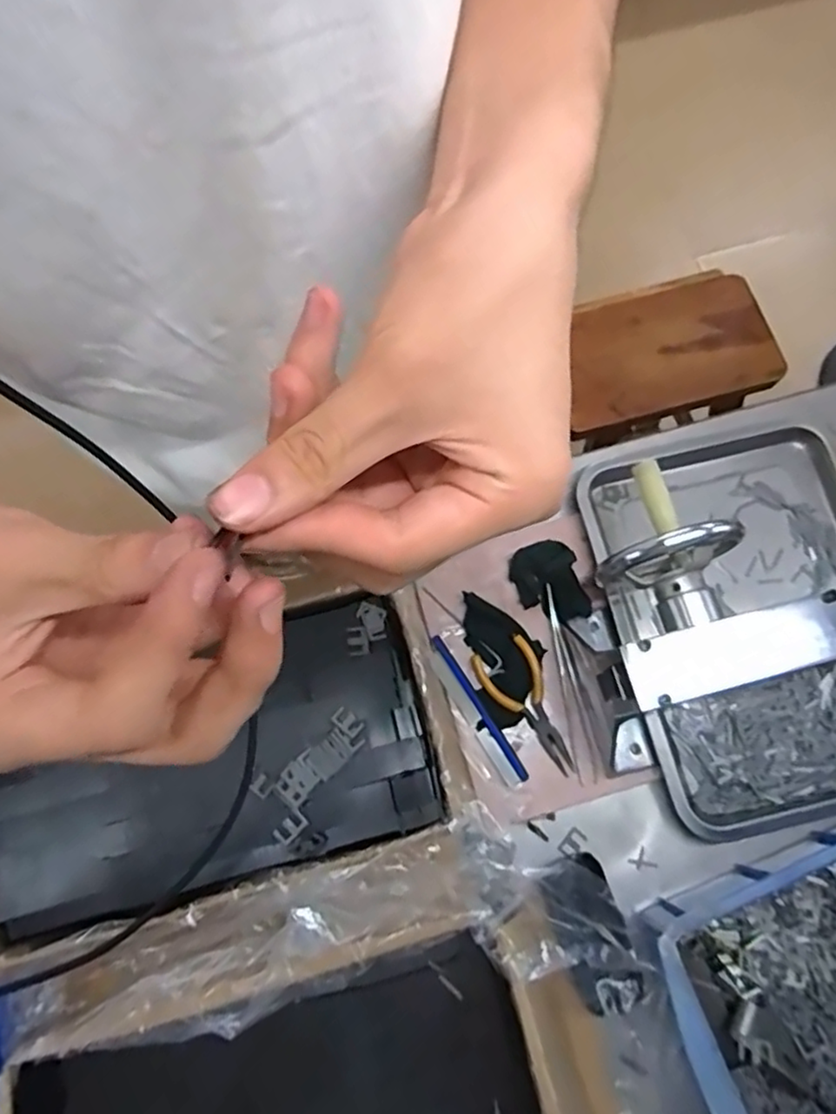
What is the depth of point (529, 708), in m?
0.568
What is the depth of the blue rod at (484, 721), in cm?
57.9
